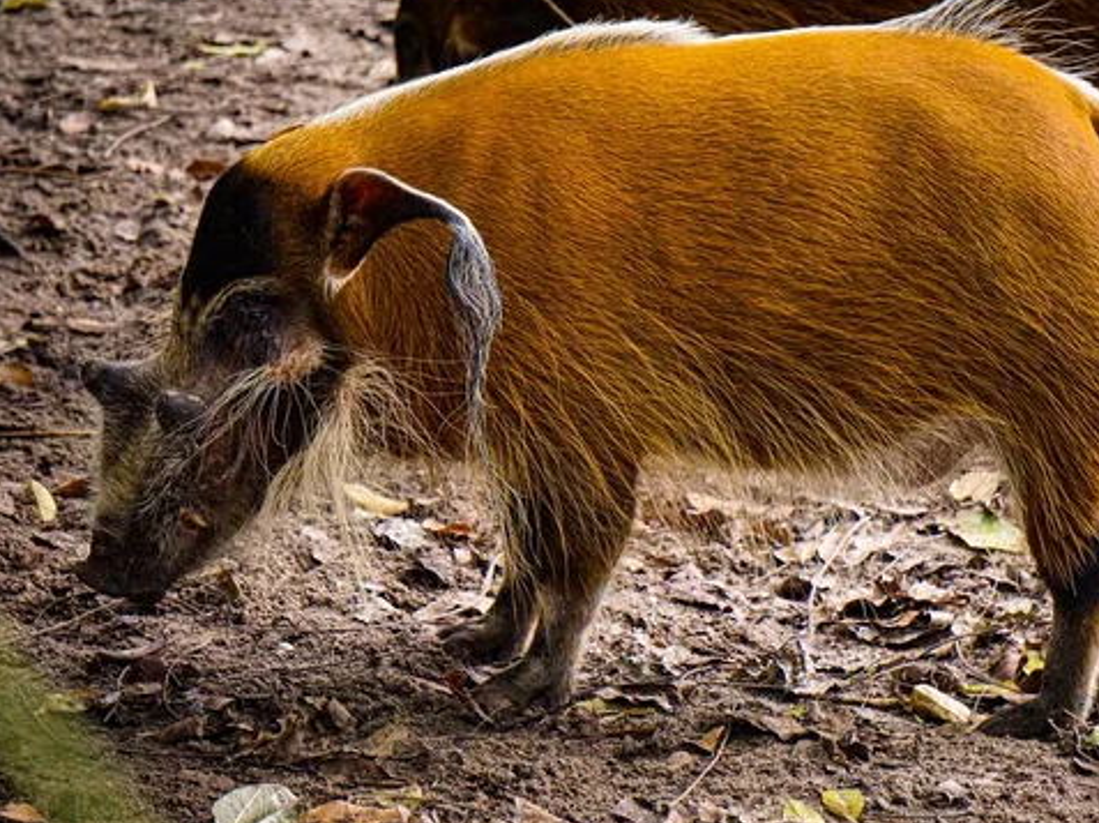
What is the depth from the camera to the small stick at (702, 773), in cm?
690.2
